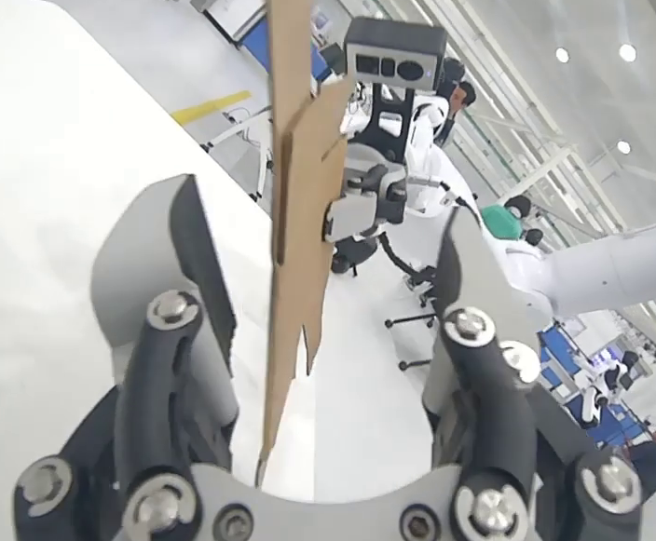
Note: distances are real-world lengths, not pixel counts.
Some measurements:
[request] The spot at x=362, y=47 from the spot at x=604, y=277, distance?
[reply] ~42.9 centimetres.
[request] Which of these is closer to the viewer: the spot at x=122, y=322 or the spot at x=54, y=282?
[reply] The spot at x=122, y=322.
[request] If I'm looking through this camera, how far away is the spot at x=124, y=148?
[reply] ~51.4 centimetres.
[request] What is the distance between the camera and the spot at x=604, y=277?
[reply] ~53.0 centimetres.
